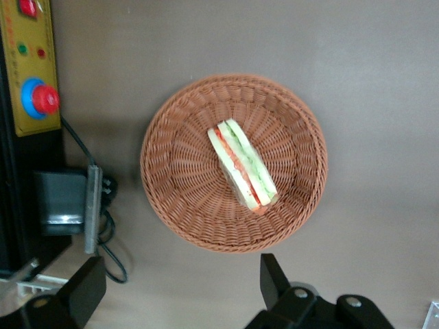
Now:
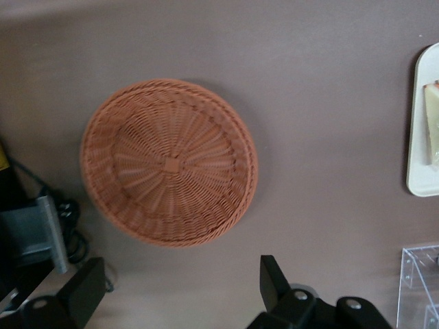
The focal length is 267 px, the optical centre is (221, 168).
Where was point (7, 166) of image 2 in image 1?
[60, 127]
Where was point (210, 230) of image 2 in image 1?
[255, 241]
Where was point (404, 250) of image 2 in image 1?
[433, 303]
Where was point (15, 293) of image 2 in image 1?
[35, 263]
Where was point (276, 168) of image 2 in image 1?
[331, 192]
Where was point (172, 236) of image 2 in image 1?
[212, 238]
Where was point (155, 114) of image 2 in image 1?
[231, 109]
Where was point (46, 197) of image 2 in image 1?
[98, 168]
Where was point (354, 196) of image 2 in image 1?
[399, 237]
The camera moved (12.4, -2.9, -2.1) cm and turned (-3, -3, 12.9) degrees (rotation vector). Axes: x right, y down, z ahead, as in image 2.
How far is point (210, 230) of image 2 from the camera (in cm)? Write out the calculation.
Same point in image 1: (255, 241)
Lens distortion: small
Without the rotation = (255, 241) rotated by (3, 3, -12.9) degrees = (283, 216)
Shift in x = 283 - 210 = 73 px
Pixels from centre = 283 - 221 = 62 px
Depth = (focal length * move right - pixels from centre * move ahead) / shift = (267 * 12.4 - 62 * (-2.1)) / 73 = (3310.8 - (-130.2)) / 73 = 3441 / 73 = 47.1 cm
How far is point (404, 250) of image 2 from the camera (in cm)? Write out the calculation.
Same point in image 1: (433, 303)
Lens distortion: small
Without the rotation = (433, 303) rotated by (3, 3, -12.9) degrees = (476, 239)
Shift in x = 476 - 404 = 72 px
Pixels from centre = 476 - 221 = 255 px
Depth = (focal length * move right - pixels from centre * move ahead) / shift = (267 * 12.4 - 255 * (-2.1)) / 72 = (3310.8 - (-535.5)) / 72 = 3846.3 / 72 = 53.4 cm
